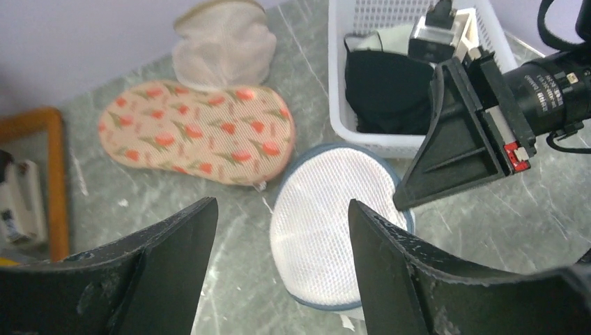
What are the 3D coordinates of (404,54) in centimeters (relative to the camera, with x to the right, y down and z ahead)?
(17.7, -18.4, 48.2)

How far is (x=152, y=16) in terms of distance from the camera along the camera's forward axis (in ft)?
1.80

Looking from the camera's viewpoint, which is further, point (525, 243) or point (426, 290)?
point (525, 243)

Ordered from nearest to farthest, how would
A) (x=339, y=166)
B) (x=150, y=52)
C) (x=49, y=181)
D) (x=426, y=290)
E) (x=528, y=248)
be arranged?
(x=426, y=290)
(x=339, y=166)
(x=528, y=248)
(x=49, y=181)
(x=150, y=52)

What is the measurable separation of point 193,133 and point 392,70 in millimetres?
327

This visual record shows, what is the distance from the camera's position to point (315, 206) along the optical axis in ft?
0.94

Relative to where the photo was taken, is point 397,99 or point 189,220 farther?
point 397,99

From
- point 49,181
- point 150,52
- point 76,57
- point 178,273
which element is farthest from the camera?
point 150,52

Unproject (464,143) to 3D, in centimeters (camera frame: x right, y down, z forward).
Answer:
(13.2, -2.0, 23.2)

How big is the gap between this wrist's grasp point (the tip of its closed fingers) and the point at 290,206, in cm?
14.7

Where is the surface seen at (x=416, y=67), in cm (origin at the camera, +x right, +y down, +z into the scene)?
(19.0, -15.9, 46.8)

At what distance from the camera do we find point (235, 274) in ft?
1.32

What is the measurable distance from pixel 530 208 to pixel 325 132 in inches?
12.65

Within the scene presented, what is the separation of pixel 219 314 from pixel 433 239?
0.996ft

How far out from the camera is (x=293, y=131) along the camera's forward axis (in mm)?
462

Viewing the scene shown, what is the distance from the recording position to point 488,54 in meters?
0.21

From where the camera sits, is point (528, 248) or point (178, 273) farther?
point (528, 248)

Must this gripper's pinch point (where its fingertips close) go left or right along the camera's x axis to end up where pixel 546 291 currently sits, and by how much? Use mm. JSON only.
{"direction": "right", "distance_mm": 37}

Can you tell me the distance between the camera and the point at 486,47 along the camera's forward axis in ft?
1.56

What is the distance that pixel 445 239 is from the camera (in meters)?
0.41

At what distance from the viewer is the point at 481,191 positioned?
1.463 ft

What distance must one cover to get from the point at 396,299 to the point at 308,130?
44.2 cm

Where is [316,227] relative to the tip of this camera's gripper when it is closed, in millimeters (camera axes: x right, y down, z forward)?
(27, 37, 133)

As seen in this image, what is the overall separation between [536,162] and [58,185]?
0.74m

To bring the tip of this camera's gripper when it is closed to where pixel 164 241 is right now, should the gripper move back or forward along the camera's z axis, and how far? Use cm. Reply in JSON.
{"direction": "back", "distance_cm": 6.0}

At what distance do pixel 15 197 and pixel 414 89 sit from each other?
0.58 meters

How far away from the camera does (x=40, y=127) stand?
0.51m
